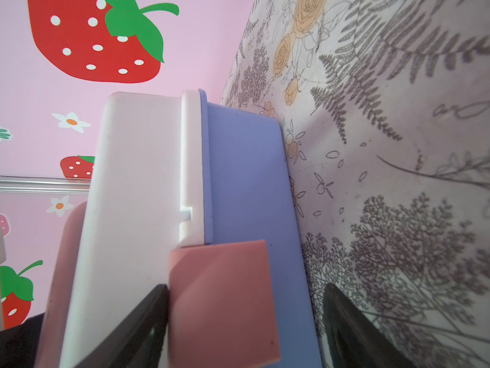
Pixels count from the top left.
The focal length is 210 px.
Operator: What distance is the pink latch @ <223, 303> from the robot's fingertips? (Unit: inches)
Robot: around 0.4in
